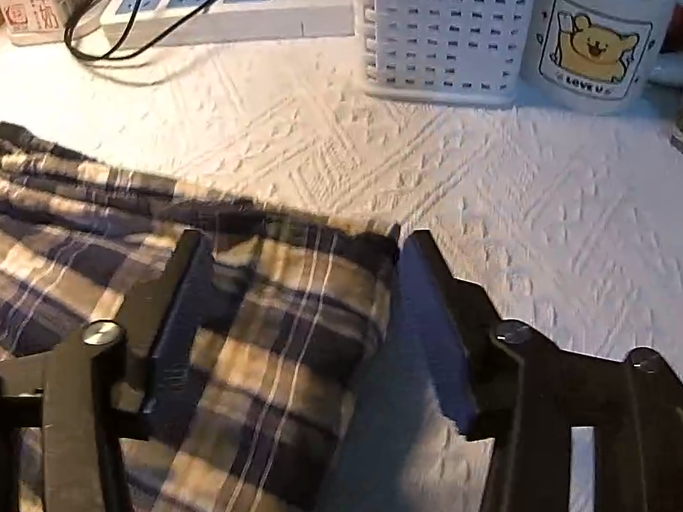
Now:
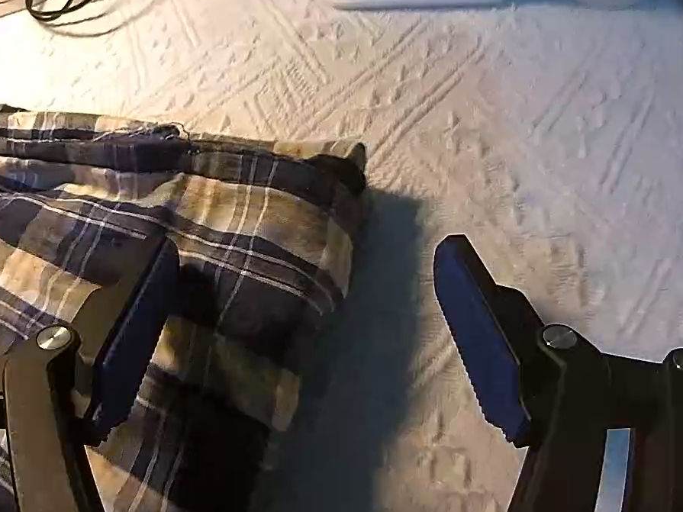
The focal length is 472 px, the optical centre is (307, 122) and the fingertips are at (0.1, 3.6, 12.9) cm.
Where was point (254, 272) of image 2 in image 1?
[324, 321]
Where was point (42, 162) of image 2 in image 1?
[123, 214]
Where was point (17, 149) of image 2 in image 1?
[98, 200]
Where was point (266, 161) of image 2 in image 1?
[328, 234]
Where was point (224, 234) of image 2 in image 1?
[297, 290]
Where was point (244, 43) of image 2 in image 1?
[286, 118]
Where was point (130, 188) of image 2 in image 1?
[211, 245]
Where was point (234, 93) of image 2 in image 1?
[279, 164]
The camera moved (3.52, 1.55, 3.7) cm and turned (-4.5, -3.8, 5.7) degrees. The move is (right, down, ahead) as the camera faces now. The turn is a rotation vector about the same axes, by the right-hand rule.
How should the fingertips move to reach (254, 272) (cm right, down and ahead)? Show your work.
Same point in image 1: (324, 321)
Lens distortion: small
Corrected for the turn = (324, 321) rotated by (4.5, 3.8, -5.7) degrees = (372, 276)
Shift in x = 372 − 254 = 118 px
Pixels from centre = 372 − 307 = 65 px
Depth = (focal length × move right − pixels from centre × move ahead) ÷ shift = (472 × 3.52 − 65 × 3.7) ÷ 118 = (1661.44 − 240.5) ÷ 118 = 1420.94 ÷ 118 = 12.0 cm
Right of the camera ≈ -1.4 cm
Down from the camera ≈ 4.0 cm
Offset = (right, down, depth) − fingertips = (-1.4, 4.0, 12.0) − (0.1, 3.6, 12.9) = (-1.5, 0.4, -0.9) cm
Would closing now pinch that exact spot? yes
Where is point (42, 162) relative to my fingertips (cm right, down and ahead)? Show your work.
Same point in image 1: (123, 214)
Lens distortion: too large to triangulate
Depth by eye ≈ 15.0 cm
Right of the camera ≈ -9.5 cm
Down from the camera ≈ 1.5 cm
Offset = (right, down, depth) − fingertips = (-9.5, 1.5, 15.0) − (0.1, 3.6, 12.9) = (-9.6, -2.1, 2.1) cm
Would closing now pinch that exact spot? no
